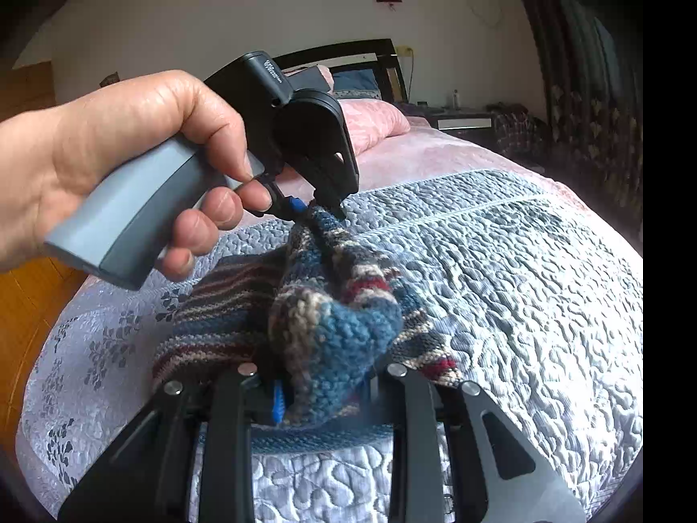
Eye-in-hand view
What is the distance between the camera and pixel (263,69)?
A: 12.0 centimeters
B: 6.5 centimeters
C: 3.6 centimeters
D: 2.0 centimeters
A

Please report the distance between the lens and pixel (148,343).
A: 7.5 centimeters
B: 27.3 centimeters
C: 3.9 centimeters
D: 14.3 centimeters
B

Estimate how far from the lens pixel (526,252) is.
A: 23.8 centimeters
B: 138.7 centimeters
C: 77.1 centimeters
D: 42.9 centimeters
A

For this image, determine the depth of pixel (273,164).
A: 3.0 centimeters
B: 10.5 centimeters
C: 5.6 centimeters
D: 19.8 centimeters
D

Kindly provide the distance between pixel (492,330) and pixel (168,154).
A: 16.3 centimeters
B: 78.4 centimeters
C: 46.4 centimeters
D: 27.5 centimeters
D

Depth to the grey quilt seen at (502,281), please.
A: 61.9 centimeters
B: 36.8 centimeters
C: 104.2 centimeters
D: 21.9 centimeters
D

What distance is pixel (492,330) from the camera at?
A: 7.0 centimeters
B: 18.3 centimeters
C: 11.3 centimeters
B

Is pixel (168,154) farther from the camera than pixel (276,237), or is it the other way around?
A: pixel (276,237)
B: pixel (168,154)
A

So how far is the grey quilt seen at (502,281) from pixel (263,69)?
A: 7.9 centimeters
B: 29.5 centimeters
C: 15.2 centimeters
B

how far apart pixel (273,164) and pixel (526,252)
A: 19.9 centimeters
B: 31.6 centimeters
B

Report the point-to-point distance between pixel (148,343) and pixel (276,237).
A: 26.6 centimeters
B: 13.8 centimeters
A

